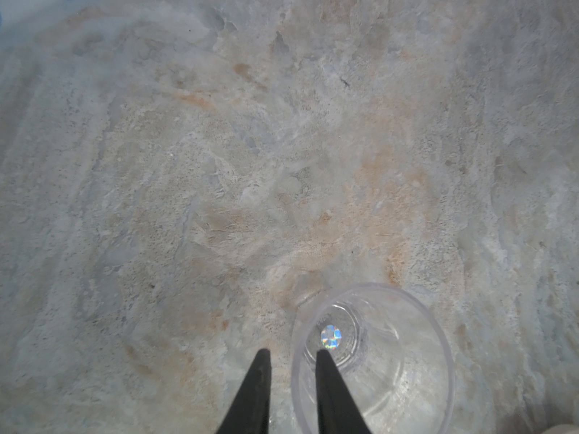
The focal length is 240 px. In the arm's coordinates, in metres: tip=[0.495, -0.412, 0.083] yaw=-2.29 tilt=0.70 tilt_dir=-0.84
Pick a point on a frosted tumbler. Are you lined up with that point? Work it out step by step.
Frosted tumbler: pixel (379, 332)
Where the gripper would land if lowered straight down: (283, 330)
Gap right in the image ~ 0.066 m
Gap up in the image ~ -0.003 m
Image right, in the arm's axes = (cos(yaw), sin(yaw)) = (cos(-2.29), sin(-2.29)) = (-0.659, -0.752)
Image up, in the arm's axes = (-sin(yaw), cos(yaw)) = (0.752, -0.659)
Move = gap right * image right + gap up * image up = 0.066 * (-0.659, -0.752) + (-0.003) * (0.752, -0.659) = (-0.046, -0.048) m
Goal = tip + move = (0.495, -0.412) + (-0.046, -0.048) = (0.449, -0.460) m
Length of the move = sqrt((-0.046)**2 + (-0.048)**2) = 0.066 m
Lined up (within 0.02 m)? 0.066 >= 0.02, so no
